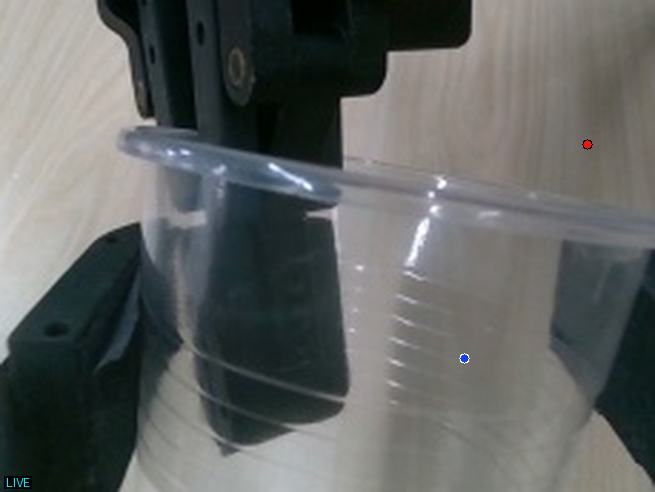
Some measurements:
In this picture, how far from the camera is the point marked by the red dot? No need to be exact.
8 inches
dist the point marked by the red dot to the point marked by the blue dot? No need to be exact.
7 inches
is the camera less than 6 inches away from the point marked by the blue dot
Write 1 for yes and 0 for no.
1
